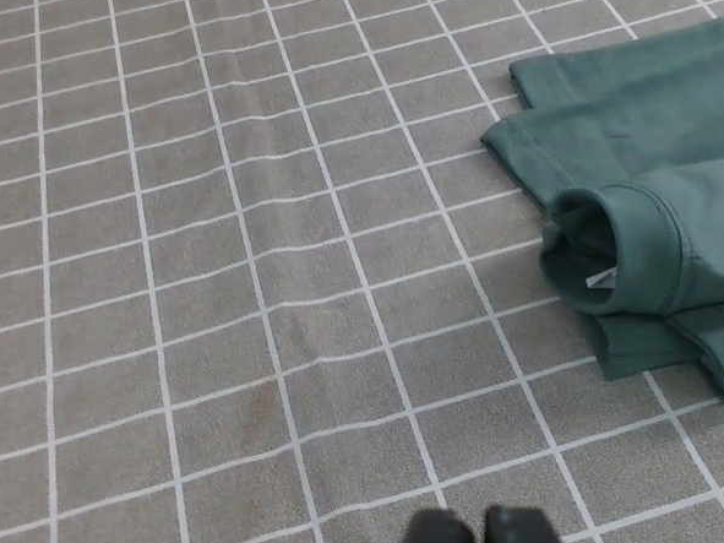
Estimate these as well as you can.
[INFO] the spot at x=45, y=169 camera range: 61.3 cm.
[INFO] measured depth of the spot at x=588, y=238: 45.1 cm.
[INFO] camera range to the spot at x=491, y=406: 43.5 cm.
